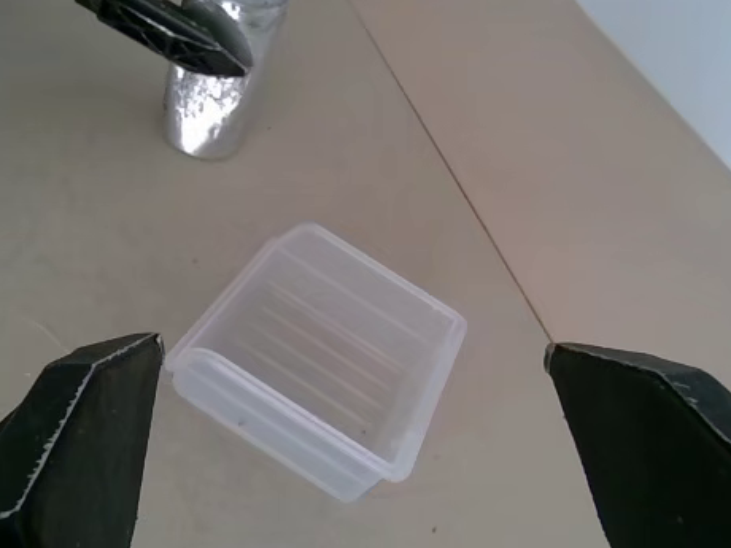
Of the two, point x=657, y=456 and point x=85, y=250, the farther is point x=85, y=250.
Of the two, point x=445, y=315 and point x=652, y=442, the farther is point x=445, y=315.
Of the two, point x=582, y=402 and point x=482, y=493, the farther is point x=482, y=493.
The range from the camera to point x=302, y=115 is 0.447 metres.
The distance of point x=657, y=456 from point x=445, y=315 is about 0.246 metres.
